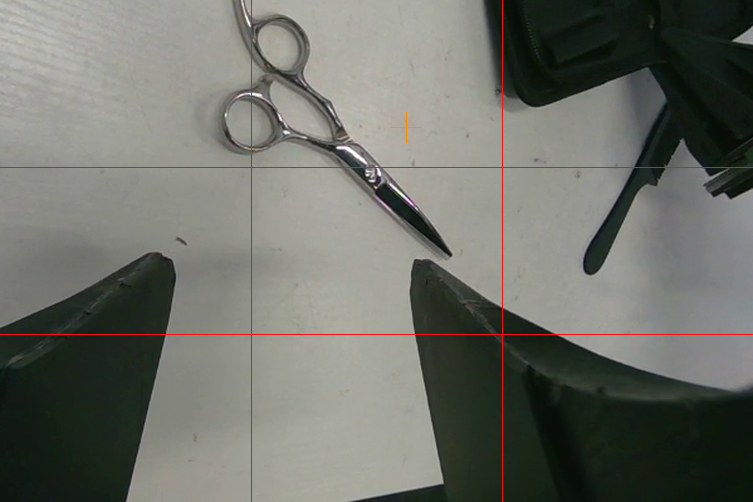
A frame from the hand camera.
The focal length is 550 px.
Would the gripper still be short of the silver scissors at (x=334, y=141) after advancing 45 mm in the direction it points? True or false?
true
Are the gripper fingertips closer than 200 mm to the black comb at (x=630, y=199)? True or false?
false
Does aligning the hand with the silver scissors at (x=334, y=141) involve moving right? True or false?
true
